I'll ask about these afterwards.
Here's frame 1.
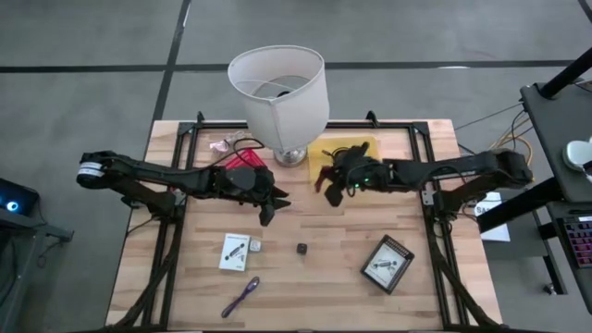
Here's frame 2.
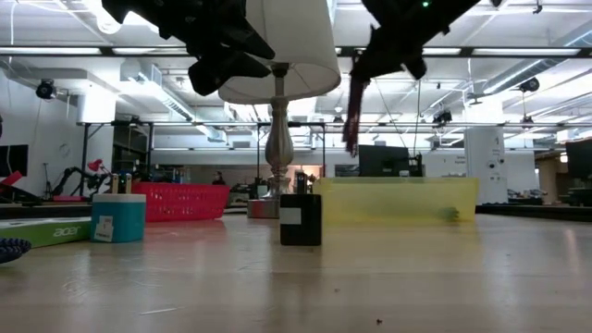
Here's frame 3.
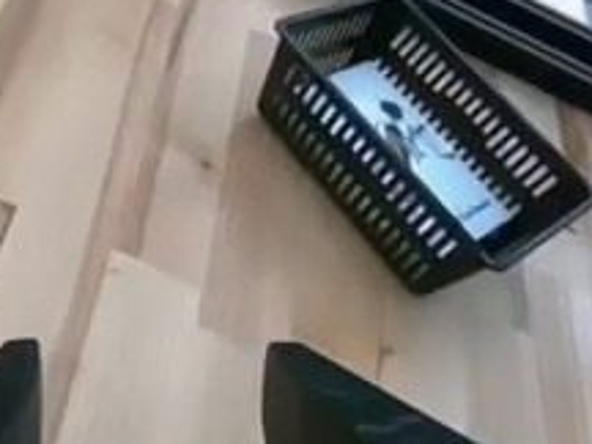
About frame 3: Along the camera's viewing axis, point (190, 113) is 17.7 inches out.
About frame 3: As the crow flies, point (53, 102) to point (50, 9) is 2.6 inches.
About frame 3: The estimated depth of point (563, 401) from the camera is 18.3 inches.
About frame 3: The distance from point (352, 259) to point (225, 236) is 2.7 inches.
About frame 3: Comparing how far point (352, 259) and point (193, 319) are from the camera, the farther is point (352, 259).
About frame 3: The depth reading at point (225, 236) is 16.2 inches.
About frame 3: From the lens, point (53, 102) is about 15.8 inches away.
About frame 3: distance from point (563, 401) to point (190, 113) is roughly 8.9 inches
